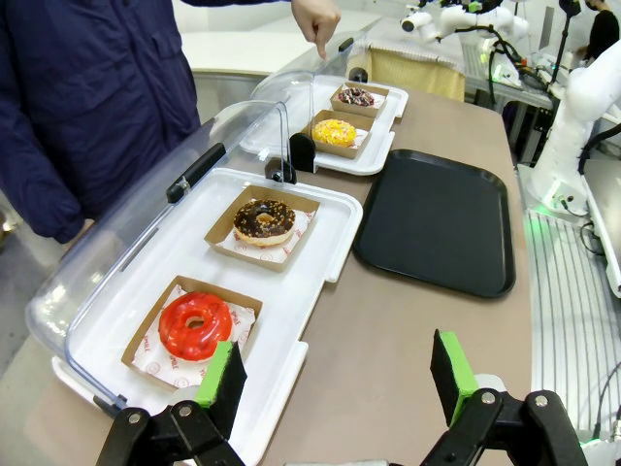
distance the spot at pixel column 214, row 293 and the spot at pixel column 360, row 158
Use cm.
41.3

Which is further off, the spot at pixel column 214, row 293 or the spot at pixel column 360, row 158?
spot at pixel column 360, row 158

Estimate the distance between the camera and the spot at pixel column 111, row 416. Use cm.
30.7

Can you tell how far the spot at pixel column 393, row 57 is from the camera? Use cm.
154.8

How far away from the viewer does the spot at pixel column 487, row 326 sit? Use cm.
43.2

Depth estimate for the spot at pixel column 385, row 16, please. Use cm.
210.9

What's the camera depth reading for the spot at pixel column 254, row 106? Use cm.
46.9

